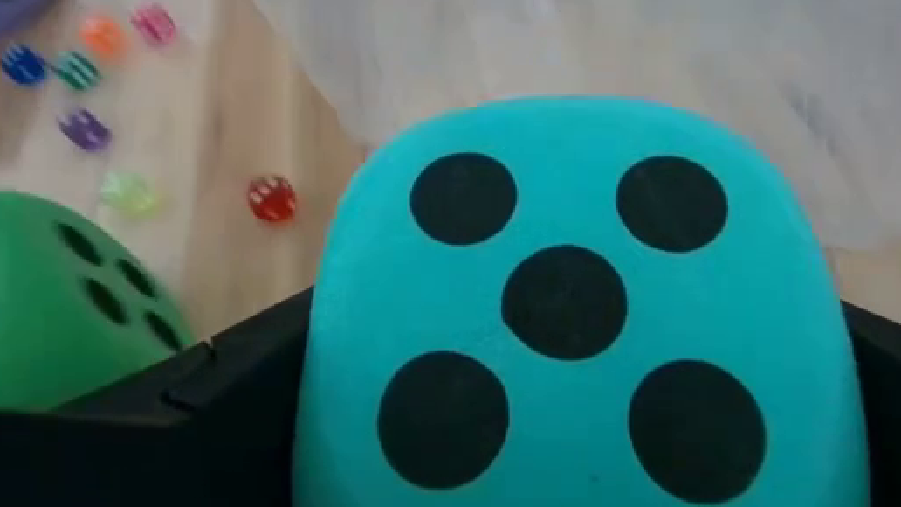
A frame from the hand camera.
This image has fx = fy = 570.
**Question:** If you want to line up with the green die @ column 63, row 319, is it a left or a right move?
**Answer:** left

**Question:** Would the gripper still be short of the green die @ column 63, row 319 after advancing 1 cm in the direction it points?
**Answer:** Yes

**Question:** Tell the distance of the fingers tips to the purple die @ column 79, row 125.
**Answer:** Looks like 254 mm.

